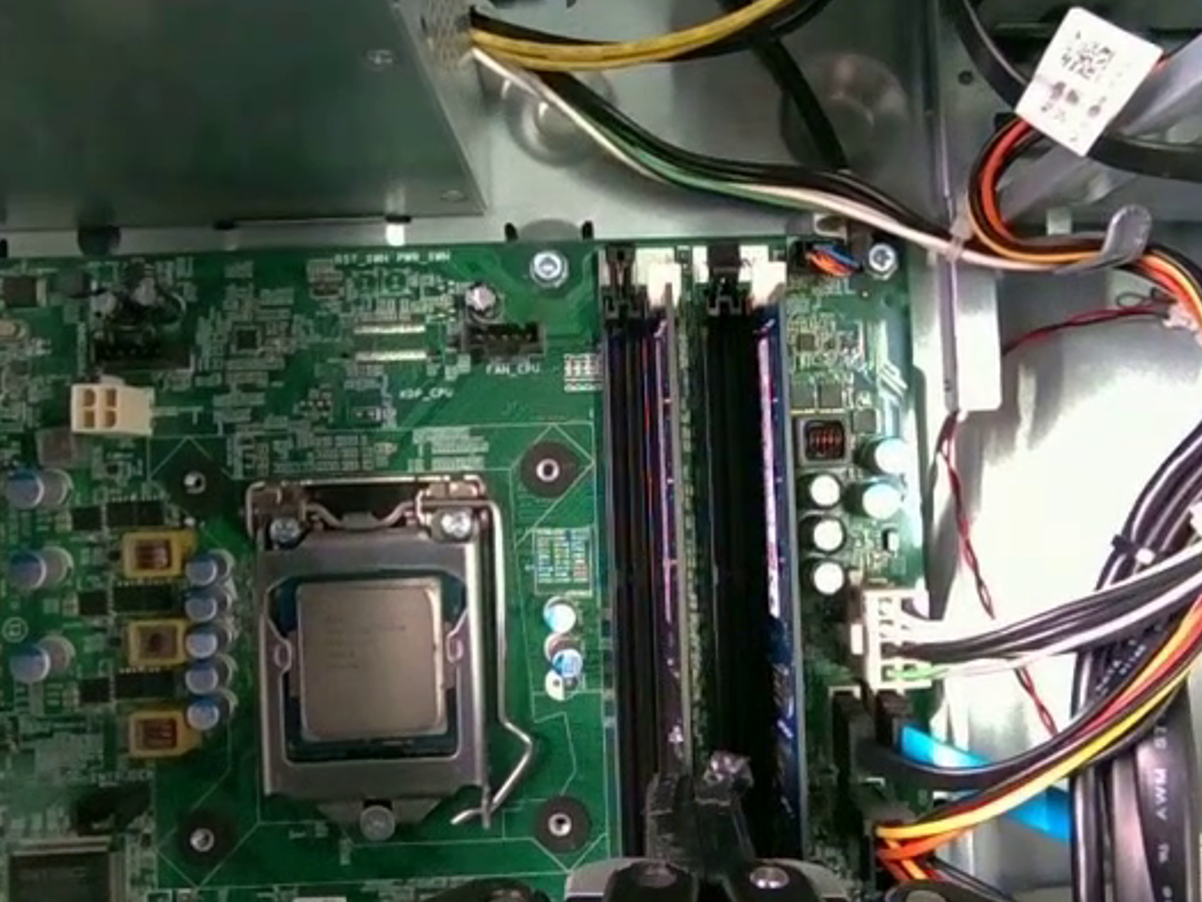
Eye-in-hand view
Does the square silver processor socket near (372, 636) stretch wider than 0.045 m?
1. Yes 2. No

2

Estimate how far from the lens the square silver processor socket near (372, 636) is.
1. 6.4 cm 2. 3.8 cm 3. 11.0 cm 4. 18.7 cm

4

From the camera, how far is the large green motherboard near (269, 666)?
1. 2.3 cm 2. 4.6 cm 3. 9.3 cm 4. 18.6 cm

4

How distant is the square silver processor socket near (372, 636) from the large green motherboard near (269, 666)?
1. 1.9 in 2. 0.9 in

2

